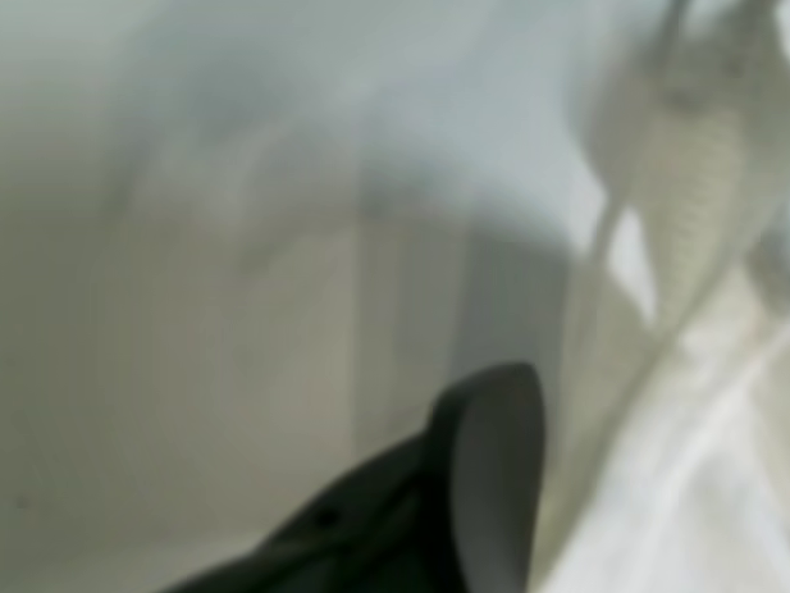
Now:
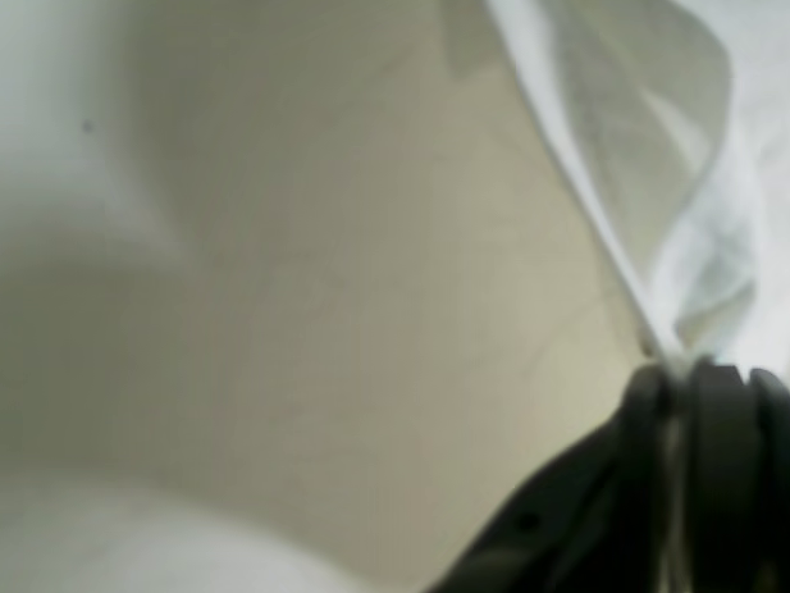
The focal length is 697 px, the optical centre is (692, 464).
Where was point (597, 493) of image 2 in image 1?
on the gripper
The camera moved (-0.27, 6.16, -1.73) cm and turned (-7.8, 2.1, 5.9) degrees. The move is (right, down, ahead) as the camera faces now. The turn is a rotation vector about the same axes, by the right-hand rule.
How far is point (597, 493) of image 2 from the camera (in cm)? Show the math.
Match in image 1: it moves with the camera, so can't triangulate
Estimated depth: about 9.0 cm
